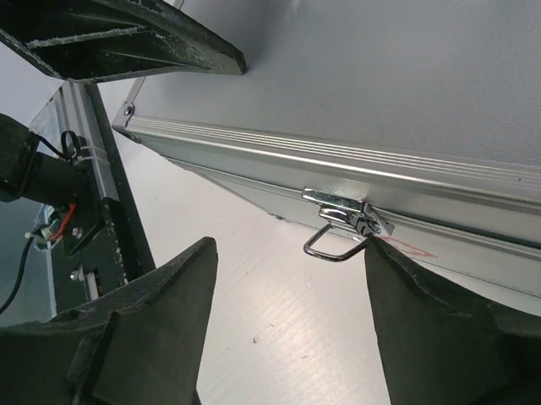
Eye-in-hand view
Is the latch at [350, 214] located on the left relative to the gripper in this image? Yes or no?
No
